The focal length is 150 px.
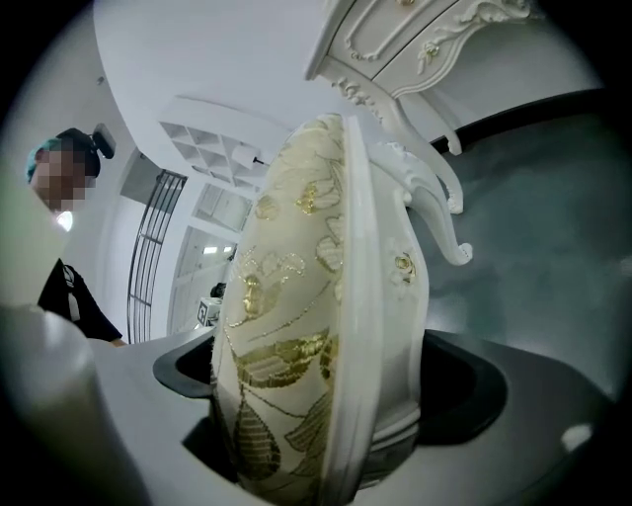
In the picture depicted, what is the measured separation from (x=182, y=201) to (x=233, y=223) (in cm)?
192.2

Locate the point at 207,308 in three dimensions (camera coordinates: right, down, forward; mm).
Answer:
(-251, 119, 289)

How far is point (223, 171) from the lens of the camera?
50.47 inches

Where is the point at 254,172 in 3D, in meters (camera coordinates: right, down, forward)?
(-0.650, -0.860, 1.350)

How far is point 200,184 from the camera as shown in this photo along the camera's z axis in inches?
94.64

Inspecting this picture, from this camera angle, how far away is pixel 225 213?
4050mm

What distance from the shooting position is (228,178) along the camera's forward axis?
1387 millimetres

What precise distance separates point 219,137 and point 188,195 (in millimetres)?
2526

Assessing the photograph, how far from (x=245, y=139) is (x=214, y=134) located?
44.1cm

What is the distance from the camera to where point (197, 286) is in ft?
12.09

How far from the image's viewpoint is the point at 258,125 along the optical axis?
30.67 inches

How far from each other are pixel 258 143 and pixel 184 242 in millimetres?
2878

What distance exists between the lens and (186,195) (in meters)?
2.32

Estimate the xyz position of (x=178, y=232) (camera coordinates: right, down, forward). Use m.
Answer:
(-2.768, -0.477, 2.330)

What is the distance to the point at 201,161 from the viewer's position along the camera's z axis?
3.858 ft

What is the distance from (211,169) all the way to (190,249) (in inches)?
96.93

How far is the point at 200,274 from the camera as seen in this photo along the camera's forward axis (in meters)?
3.74
